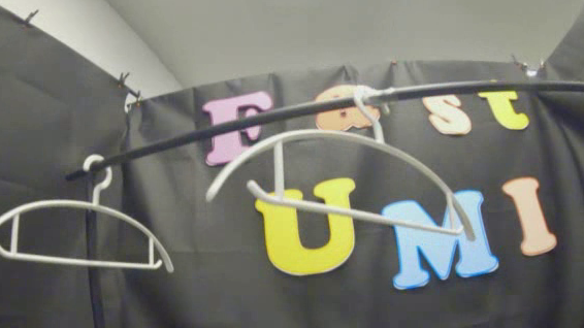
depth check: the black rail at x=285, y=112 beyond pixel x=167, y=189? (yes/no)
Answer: No
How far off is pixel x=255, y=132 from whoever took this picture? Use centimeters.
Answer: ~118.3 cm
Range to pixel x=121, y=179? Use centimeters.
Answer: ~109.1 cm
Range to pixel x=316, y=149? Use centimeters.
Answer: ~111.9 cm
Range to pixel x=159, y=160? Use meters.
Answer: ~1.144 m
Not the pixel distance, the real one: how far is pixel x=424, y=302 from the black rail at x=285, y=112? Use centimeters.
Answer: ~71.2 cm
